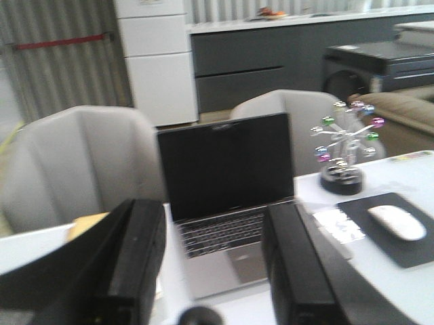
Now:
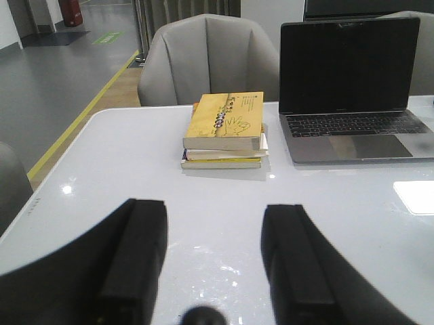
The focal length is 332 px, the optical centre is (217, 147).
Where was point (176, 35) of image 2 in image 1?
[44, 136]
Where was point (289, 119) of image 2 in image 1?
[184, 230]
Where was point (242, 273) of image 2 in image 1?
out of view
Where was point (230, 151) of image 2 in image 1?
hidden
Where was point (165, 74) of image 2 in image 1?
[35, 183]
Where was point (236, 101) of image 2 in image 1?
hidden
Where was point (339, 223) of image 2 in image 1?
out of view
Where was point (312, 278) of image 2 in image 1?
on the gripper
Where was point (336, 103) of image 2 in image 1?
[228, 202]
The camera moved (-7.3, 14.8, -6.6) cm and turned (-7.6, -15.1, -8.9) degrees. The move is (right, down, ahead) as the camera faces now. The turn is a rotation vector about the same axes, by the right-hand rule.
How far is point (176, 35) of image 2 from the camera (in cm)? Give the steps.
Match in image 1: (44, 136)
Lens distortion: small
Corrected for the turn = (44, 136) rotated by (7.6, 15.1, 8.9) degrees = (148, 76)
Disparity in y = 76 - 35 = 41 px
Pixels from centre = 76 - 147 = -71 px
Depth = (focal length × move down - pixels from centre × move ahead) / disparity = (332 × 14.8 - (-71) × (-6.6)) / 41 = (4913.6 - 468.6) / 41 = 4445 / 41 = 108.4 cm
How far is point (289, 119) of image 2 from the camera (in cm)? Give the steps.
Match in image 1: (184, 230)
Lens distortion: small
Corrected for the turn = (184, 230) rotated by (7.6, 15.1, 8.9) degrees = (263, 185)
Disparity in y = 185 - 119 = 66 px
Pixels from centre = 185 - 147 = 38 px
Depth = (focal length × move down - pixels from centre × move ahead) / disparity = (332 × 14.8 - 38 × (-6.6)) / 66 = (4913.6 - (-250.8)) / 66 = 5164.4 / 66 = 78.2 cm
